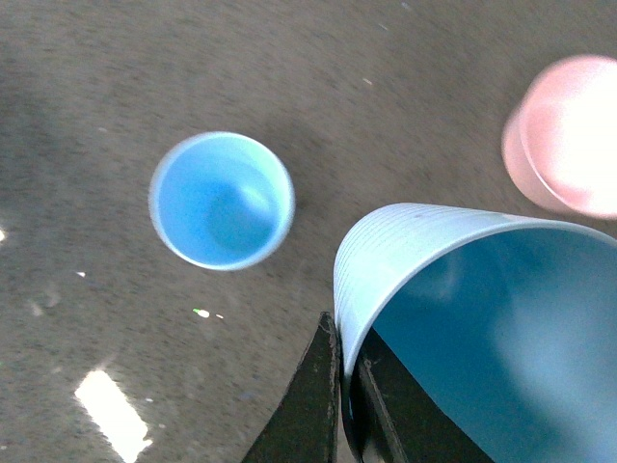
How far from the camera would you say the pink bowl at pixel (569, 135) is in metres? A rough figure will do.
Answer:
0.31
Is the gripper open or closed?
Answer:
The gripper is closed, with its dark fingers pinching the edge of a blue cup.
Answer this for the image: the point at (171, 118) closer to the camera than the point at (183, 162)?
Answer:
no
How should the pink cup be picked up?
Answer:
Grip it gently by its rim or side so that it doesn't get squashed or tipped over.
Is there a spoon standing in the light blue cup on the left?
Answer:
No, there is no spoon in that cup.
